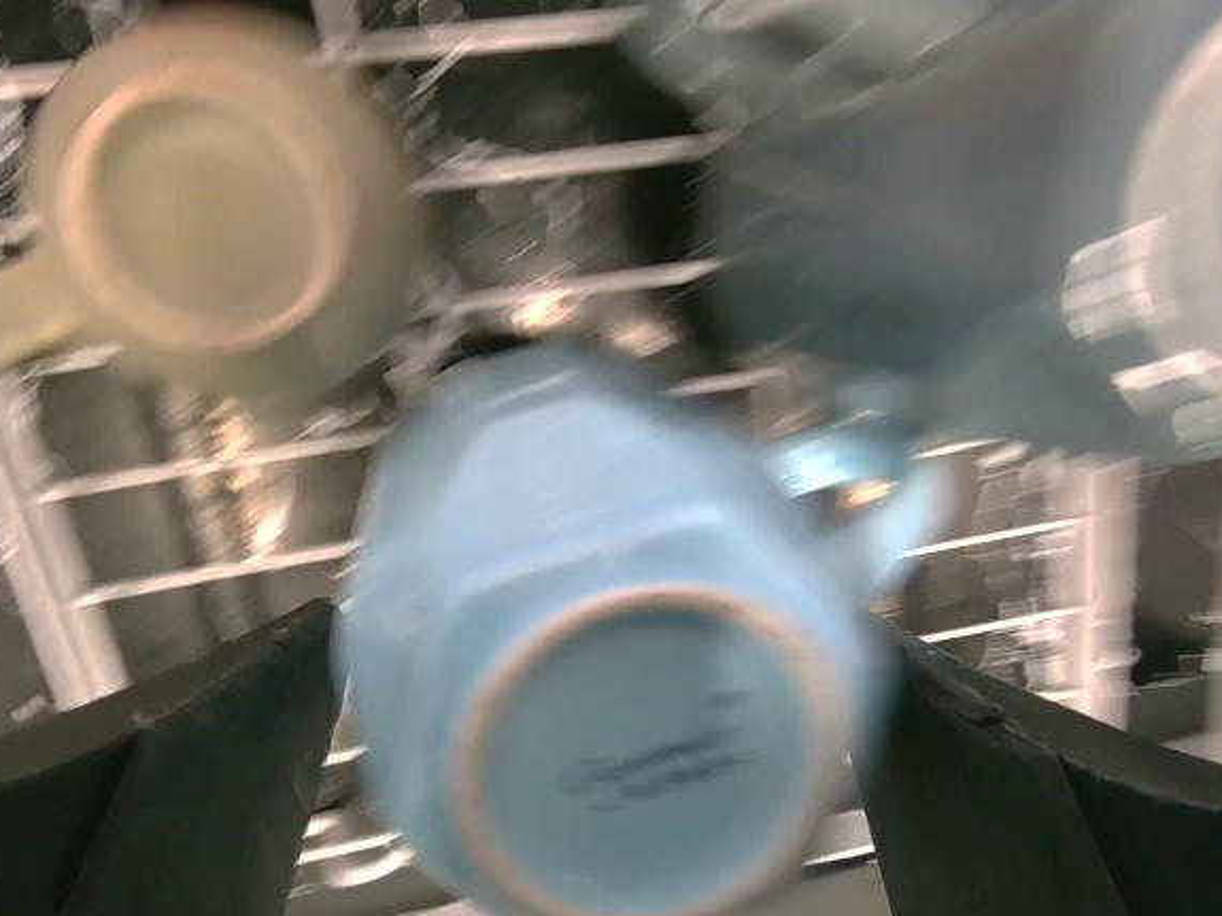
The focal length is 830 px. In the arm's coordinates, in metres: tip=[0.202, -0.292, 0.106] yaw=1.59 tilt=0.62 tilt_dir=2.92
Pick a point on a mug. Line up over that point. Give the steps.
Mug: pixel (217, 175)
Spot straight below the gripper: (589, 625)
Offset right in the picture: about -0.057 m
Offset up in the picture: about 0.074 m
Picture right, in the arm's axes = (cos(yaw), sin(yaw)) = (cos(1.59), sin(1.59)) = (-0.019, 1.000)
Picture up, in the arm's axes = (-sin(yaw), cos(yaw)) = (-1.000, -0.019)
Move = offset right * picture right + offset up * picture up = -0.057 * (-0.019, 1.000) + 0.074 * (-1.000, -0.019) = (-0.073, -0.058) m
Goal = tip + move = (0.202, -0.292) + (-0.073, -0.058) = (0.129, -0.350) m
Distance to move = sqrt((-0.073)^2 + (-0.058)^2) = 0.093 m
Lined up before the move (within 0.02 m)? 0.093 >= 0.02, so no
